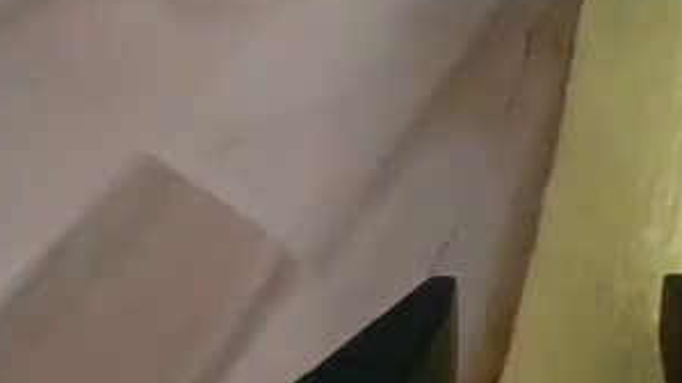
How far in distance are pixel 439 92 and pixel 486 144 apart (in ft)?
0.05

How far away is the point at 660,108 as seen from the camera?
13.4cm

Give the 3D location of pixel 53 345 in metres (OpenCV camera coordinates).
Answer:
(-0.047, 0.026, 0.138)

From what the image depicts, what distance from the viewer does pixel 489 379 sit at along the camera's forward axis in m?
0.14

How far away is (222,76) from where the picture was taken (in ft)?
0.54

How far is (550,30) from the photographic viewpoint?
0.589ft

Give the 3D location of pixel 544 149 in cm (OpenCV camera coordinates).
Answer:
(4.7, -1.0, 16.6)

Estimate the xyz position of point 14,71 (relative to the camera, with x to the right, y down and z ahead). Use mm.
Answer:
(-62, -23, 159)

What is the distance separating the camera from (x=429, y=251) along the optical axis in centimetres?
15.3

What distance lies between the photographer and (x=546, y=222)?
14.3 centimetres

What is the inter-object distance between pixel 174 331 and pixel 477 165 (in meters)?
0.07

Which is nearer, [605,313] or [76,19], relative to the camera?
[605,313]

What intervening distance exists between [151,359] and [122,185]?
0.112 ft

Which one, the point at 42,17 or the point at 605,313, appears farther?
the point at 42,17

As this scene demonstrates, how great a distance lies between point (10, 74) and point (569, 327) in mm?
118

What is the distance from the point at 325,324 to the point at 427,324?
59 mm

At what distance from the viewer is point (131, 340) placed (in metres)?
0.14

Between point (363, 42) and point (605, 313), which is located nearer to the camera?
point (605, 313)

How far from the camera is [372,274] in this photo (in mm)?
150

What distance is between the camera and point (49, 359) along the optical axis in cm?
13.7
